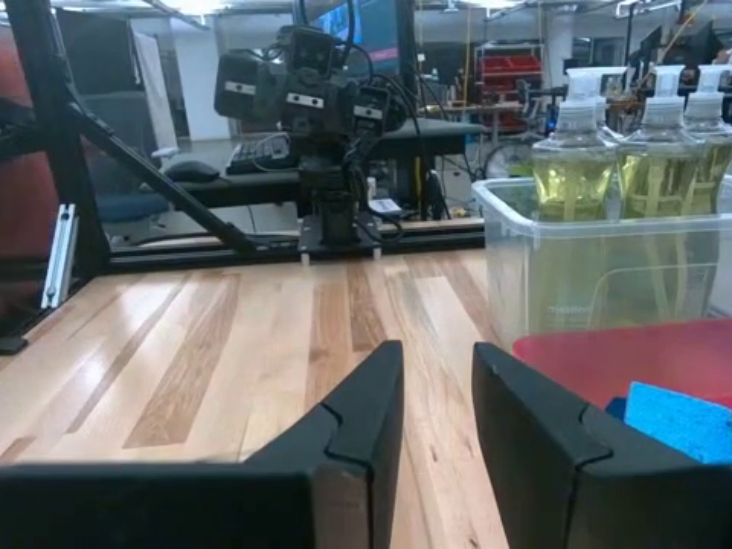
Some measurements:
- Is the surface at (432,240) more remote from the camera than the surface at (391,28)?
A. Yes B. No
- B
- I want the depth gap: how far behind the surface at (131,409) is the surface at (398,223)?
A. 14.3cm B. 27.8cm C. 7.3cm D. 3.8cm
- B
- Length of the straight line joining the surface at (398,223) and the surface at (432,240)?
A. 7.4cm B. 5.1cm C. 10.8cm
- B
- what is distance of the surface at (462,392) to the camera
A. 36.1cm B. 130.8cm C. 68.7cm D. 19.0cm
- A
